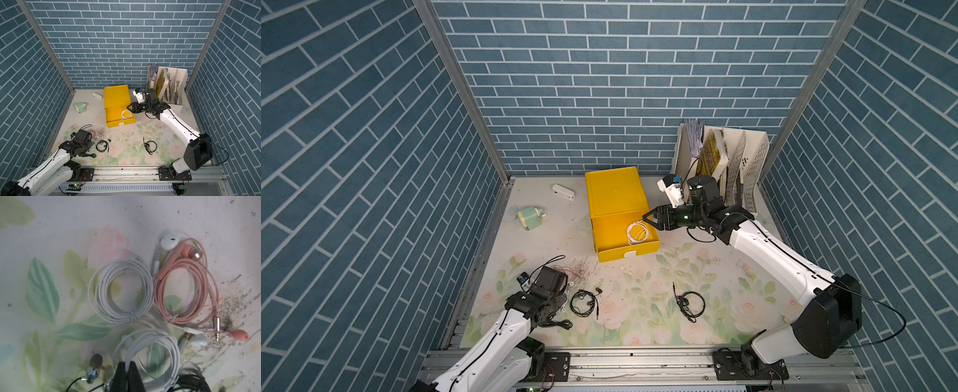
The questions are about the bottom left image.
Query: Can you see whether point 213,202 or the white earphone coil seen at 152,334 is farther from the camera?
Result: The more distant is point 213,202.
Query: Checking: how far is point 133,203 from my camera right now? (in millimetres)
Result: 105mm, roughly.
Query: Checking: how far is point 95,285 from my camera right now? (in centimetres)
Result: Depth: 9.8cm.
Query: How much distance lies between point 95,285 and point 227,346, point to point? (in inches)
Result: I'd say 6.9in.
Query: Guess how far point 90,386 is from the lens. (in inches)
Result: About 3.9in from the camera.
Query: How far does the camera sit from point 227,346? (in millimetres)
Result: 142mm.
